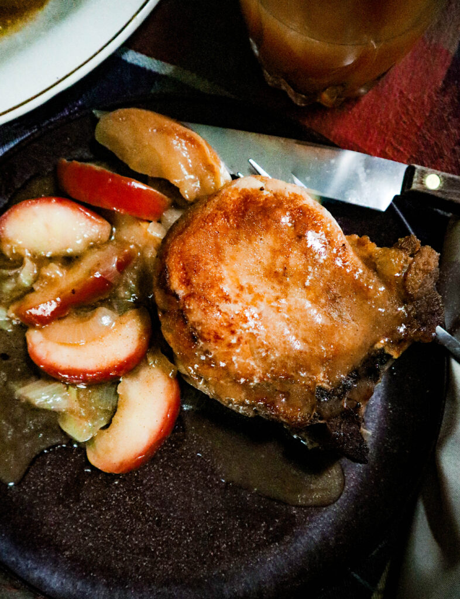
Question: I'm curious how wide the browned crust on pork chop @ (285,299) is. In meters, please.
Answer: ~0.111 m.

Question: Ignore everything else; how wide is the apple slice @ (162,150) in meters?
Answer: ~0.032 m.

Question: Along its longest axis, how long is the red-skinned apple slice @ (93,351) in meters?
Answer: ~0.060 m.

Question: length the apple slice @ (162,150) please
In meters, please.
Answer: ~0.074 m.

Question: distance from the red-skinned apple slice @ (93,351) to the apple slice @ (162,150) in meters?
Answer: ~0.110 m.

